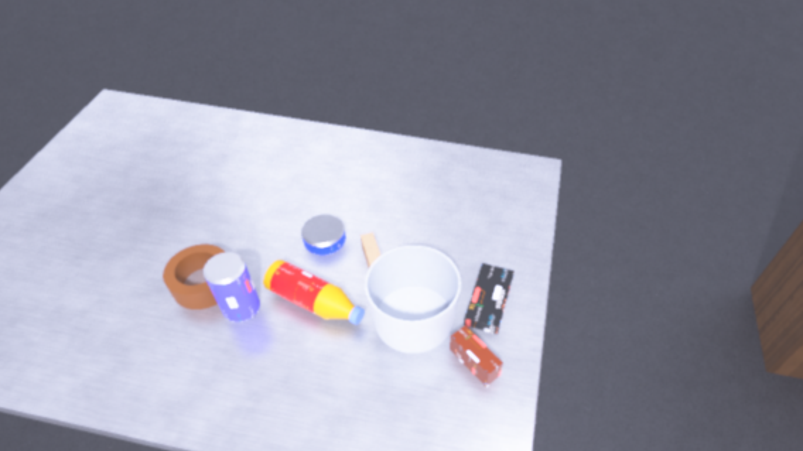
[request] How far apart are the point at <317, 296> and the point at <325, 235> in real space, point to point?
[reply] 16.0 centimeters
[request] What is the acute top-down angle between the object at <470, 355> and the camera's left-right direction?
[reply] 52 deg
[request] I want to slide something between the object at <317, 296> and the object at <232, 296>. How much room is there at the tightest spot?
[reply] 1.5 centimeters
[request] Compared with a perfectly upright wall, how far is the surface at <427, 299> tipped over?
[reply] 89 deg
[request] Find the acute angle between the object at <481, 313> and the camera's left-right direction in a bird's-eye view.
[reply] 71 deg
